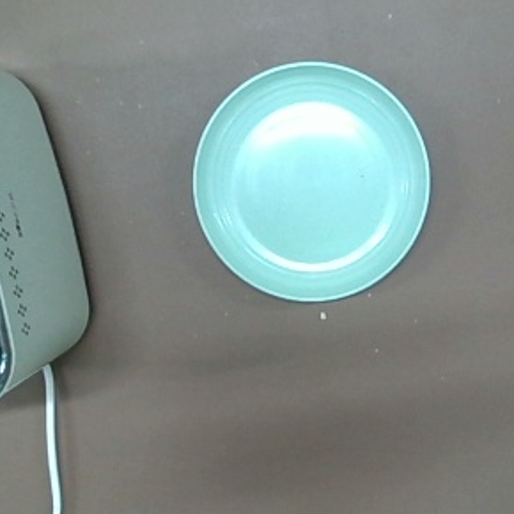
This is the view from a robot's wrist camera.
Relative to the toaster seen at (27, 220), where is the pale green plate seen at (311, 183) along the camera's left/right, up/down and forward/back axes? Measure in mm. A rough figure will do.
207 right; 40 up; 88 forward
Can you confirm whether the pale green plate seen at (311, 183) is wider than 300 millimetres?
no
